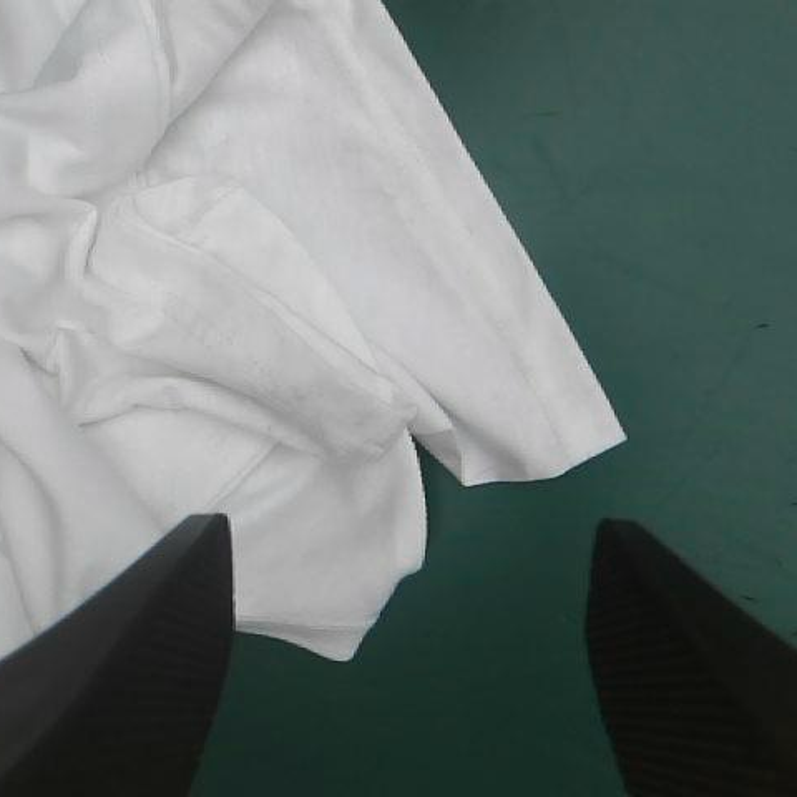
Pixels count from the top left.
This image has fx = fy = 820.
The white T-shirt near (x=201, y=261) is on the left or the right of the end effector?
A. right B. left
B
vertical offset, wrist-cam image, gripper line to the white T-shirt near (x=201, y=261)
1.0 cm up
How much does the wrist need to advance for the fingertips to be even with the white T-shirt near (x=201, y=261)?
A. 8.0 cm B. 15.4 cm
B
